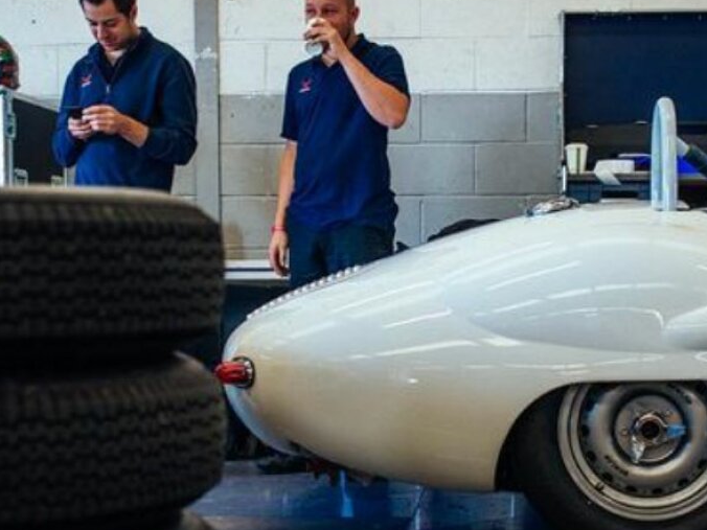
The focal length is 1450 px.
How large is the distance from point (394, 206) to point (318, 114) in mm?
472

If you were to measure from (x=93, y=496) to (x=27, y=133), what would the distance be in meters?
5.76

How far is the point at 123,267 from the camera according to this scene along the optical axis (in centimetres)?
178

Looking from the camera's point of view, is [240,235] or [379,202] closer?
[379,202]

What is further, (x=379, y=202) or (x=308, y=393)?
(x=379, y=202)

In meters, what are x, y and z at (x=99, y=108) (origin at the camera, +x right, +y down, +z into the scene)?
(-0.91, -0.56, 5.30)

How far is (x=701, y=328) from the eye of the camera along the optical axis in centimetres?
375

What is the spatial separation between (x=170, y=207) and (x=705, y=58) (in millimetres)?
6502

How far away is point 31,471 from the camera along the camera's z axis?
1666 mm

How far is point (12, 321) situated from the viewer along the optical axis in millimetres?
1685

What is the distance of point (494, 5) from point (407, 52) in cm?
54

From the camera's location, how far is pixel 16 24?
8.44m

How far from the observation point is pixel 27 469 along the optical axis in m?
1.66

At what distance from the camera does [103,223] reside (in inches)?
68.9

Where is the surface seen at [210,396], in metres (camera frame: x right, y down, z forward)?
(-0.19, 0.18, 1.94)

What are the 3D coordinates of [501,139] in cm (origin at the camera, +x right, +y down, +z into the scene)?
(81, -69, 801)

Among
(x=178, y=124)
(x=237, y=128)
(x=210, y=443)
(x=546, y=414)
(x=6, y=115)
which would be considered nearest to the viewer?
(x=210, y=443)

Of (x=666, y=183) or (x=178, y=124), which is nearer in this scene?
(x=666, y=183)

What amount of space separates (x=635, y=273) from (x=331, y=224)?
1.95 metres

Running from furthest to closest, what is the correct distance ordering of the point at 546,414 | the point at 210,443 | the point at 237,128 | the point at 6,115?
the point at 237,128
the point at 6,115
the point at 546,414
the point at 210,443

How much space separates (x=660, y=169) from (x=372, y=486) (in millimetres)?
1827

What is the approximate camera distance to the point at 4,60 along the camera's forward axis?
23.7 ft

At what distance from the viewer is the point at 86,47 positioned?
8.39 metres
